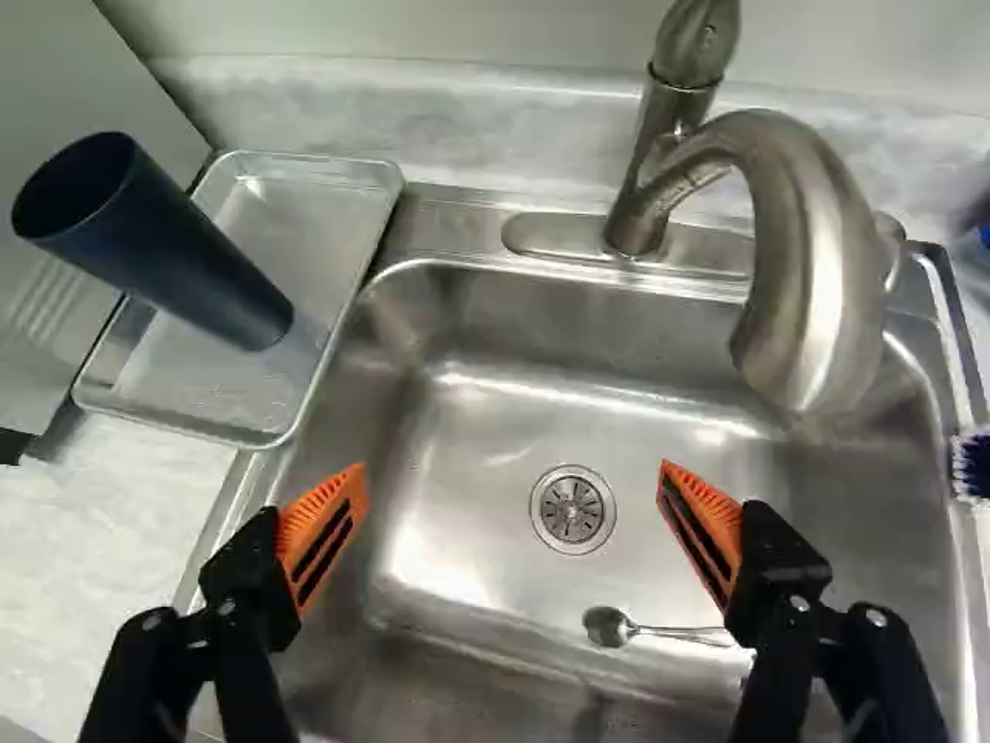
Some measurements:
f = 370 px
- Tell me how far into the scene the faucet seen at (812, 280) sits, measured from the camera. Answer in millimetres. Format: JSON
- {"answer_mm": 131}
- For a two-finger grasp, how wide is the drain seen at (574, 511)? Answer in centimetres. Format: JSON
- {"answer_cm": 11.4}
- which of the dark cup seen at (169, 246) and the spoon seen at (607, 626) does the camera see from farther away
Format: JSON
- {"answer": "spoon"}
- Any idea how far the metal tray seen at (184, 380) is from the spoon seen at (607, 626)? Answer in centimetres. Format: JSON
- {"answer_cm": 52.7}
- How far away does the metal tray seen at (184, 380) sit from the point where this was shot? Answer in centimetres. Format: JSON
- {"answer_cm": 35.2}
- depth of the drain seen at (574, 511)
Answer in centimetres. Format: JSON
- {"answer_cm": 49.9}
